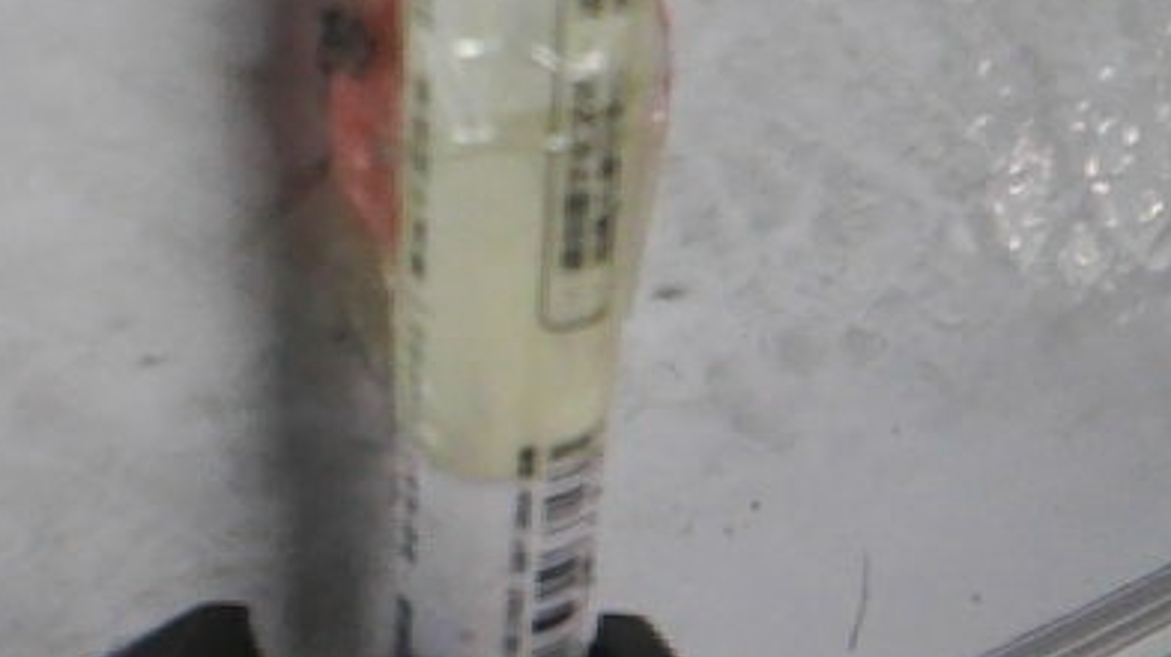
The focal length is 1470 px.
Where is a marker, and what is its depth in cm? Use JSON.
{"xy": [536, 34], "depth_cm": 8.1}
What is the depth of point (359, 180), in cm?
10.1
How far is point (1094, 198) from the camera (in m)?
0.17
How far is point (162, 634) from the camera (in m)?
0.12
